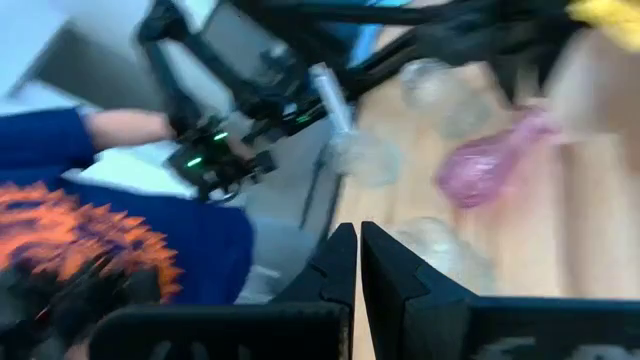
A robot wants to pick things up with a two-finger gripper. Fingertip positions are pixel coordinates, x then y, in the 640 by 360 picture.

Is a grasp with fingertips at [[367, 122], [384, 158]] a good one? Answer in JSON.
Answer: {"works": false, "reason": "slips"}

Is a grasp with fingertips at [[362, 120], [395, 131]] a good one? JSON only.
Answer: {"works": false, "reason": "misses"}

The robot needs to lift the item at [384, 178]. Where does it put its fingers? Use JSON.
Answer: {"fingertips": [[337, 177], [372, 124]]}

